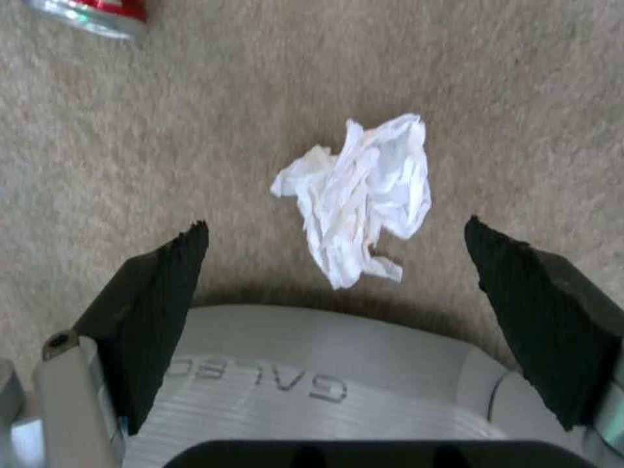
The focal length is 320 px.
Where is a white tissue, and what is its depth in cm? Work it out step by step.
Location: (367, 189)
Endpoints: (345, 137), (358, 277)
Span in the image = √((358 - 345)² + (277 - 137)²) = 141 px
Physical span ≈ 7.9 cm
Depth = focal length · physical span / span in the image = 320 · 7.9 / 141 = 17.9 cm
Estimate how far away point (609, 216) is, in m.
0.179
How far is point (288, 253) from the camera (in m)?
0.244
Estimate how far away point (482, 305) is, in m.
0.227
